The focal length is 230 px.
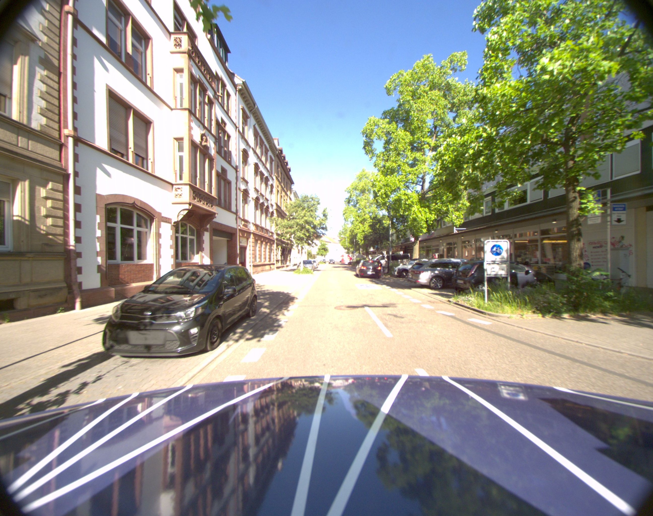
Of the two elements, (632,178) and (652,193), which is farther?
(632,178)

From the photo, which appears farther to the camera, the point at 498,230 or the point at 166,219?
the point at 498,230

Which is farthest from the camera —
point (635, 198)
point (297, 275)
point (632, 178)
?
point (297, 275)

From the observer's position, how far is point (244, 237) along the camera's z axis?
65.9ft

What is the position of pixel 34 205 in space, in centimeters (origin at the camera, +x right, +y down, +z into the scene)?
(-761, -143, 595)

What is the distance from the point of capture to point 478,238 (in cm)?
2108

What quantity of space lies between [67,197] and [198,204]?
212 inches

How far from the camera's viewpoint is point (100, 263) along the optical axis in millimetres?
7647

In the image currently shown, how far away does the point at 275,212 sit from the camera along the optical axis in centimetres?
3114

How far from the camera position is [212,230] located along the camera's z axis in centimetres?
1469

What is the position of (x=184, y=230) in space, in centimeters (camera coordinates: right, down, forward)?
(-910, -191, 1453)

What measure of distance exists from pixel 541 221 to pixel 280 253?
28.4m

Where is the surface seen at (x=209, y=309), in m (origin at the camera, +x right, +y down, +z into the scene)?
(-2.17, 0.90, 4.21)

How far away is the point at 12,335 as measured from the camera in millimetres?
4990

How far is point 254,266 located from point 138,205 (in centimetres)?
1333

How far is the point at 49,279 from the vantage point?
6.26 m

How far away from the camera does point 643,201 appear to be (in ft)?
27.6

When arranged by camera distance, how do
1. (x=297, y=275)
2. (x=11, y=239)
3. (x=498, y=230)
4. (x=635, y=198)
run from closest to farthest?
(x=11, y=239)
(x=635, y=198)
(x=498, y=230)
(x=297, y=275)

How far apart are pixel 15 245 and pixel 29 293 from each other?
1.23m

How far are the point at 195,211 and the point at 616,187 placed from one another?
67.6ft

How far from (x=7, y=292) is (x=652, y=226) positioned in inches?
859

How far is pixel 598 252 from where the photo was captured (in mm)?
11704

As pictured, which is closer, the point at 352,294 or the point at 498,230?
the point at 352,294
